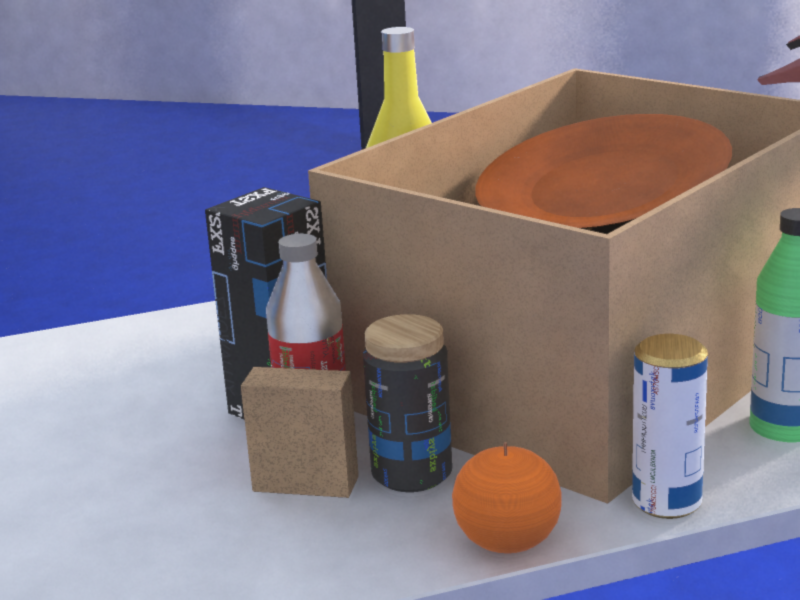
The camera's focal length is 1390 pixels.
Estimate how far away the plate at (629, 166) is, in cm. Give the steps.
Actual span ≈ 23.3 cm
Edge pixels: (475, 194), (731, 148)
Span in pixels = sqrt((731 - 475)^2 + (194 - 148)^2) = 260 px
Distance from the camera = focal length * actual span / span in pixels = 1390 * 23.3 / 260 = 124.6 cm
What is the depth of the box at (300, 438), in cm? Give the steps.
Actual span ≈ 10.2 cm
Edge pixels: (295, 369), (304, 494)
Span in pixels = sqrt((304 - 295)^2 + (494 - 369)^2) = 125 px
Distance from the camera = focal length * actual span / span in pixels = 1390 * 10.2 / 125 = 113.4 cm
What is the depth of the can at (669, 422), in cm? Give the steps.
Actual span ≈ 14.0 cm
Edge pixels: (667, 518), (671, 334)
Span in pixels = sqrt((671 - 667)^2 + (518 - 334)^2) = 184 px
Distance from the camera = focal length * actual span / span in pixels = 1390 * 14.0 / 184 = 105.8 cm
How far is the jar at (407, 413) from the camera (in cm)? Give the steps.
Actual span ≈ 14.0 cm
Edge pixels: (403, 314), (411, 491)
Span in pixels = sqrt((411 - 403)^2 + (491 - 314)^2) = 177 px
Distance from the camera = focal length * actual span / span in pixels = 1390 * 14.0 / 177 = 109.9 cm
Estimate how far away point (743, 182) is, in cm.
113.2
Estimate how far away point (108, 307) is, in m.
3.262
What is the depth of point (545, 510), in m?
0.989
